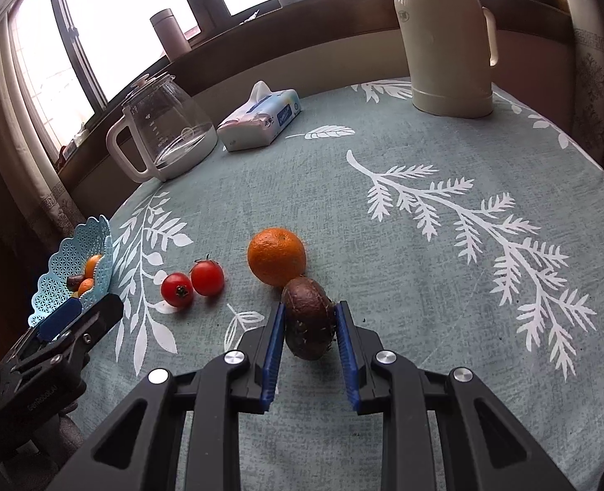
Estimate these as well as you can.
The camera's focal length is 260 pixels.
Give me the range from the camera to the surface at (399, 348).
Approximately 4.8 inches.

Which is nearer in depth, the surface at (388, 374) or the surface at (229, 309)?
The surface at (388, 374).

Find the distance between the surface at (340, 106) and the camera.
Approximately 14.7 inches.

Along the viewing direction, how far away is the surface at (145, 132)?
Approximately 14.8 inches.

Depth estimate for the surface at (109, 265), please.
Approximately 9.6 inches.

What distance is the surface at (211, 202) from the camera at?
Approximately 11.4 inches.

